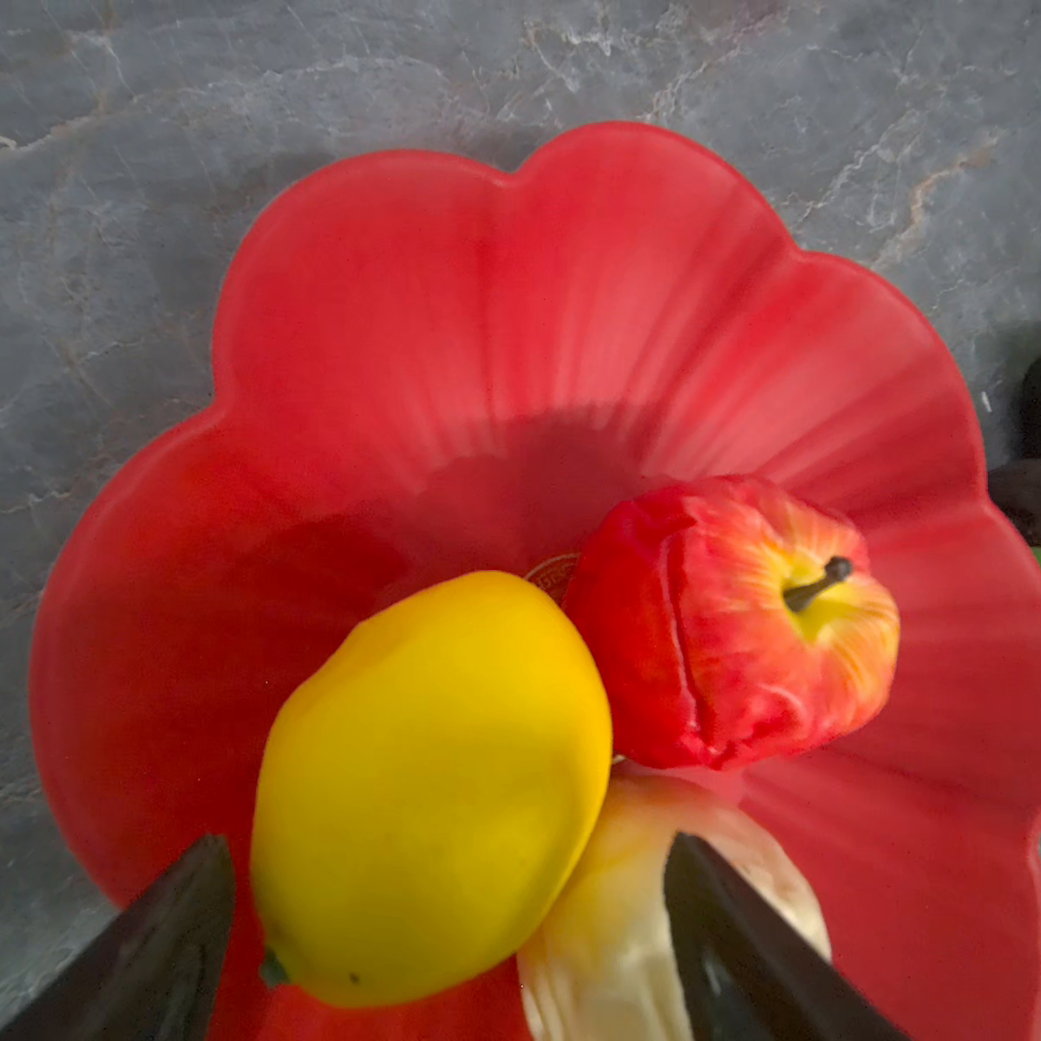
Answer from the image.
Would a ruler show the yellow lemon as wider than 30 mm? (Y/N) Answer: Y
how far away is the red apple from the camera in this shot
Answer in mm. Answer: 116 mm
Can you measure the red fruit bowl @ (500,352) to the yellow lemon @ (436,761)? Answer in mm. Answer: 113 mm
